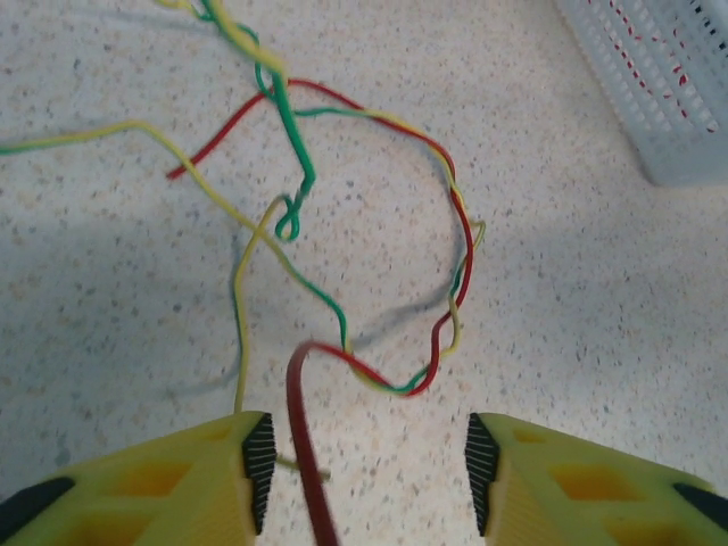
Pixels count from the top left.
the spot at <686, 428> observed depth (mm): 269
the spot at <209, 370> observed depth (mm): 174
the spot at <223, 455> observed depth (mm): 71
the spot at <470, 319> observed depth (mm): 235
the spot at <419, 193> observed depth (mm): 256
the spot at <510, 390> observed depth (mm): 228
